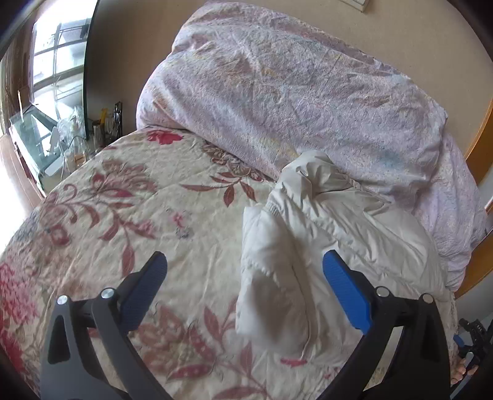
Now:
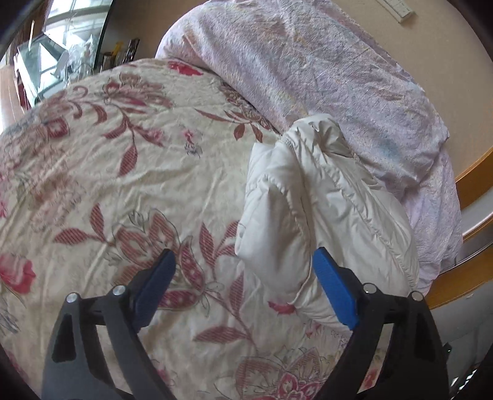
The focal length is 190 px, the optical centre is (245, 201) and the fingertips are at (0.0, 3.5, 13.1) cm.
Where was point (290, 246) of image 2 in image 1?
[284, 319]
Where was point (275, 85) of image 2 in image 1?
[255, 132]
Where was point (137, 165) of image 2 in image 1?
[136, 264]
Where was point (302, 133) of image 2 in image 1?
[288, 188]
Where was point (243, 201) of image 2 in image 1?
[240, 276]
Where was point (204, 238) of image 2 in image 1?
[209, 319]
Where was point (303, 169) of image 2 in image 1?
[293, 232]
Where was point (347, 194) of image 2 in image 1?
[345, 242]
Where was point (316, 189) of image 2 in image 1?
[309, 250]
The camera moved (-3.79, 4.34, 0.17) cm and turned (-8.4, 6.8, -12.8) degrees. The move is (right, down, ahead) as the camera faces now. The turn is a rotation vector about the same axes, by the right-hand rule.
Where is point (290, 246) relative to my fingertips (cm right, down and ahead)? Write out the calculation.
In image 1: (284, 319)
Lens distortion: noticeable, but triangulation still works here
Without the rotation = (284, 319) rotated by (8.4, -6.8, 12.8) degrees = (237, 285)
Parallax in x = 237 − 290 = -53 px
Pixels from centre = 237 − 245 = -8 px
Depth = (focal length × move right − pixels from centre × move ahead) / parallax = (190 × (-3.79) − (-8) × 0.17) / (-53) = (-720.1 − (-1.36)) / (-53) = -718.74 / (-53) = 13.6 cm
Right of the camera ≈ 3.3 cm
Down from the camera ≈ 3.4 cm
From the fingertips = (right, down, depth) − fingertips = (3.3, 3.4, 13.6) − (0.0, 3.5, 13.1) = (3.3, -0.1, 0.5) cm
Between the fingers? maybe
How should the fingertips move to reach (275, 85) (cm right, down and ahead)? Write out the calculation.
In image 1: (255, 132)
Lens distortion: too large to triangulate
Depth ≈ 26.1 cm
Right of the camera ≈ 4.8 cm
Down from the camera ≈ -18.7 cm
From the fingertips = (right, down, depth) − fingertips = (4.8, -18.7, 26.1) − (0.0, 3.5, 13.1) = (4.8, -22.2, 13.0) cm
Between the fingers? no
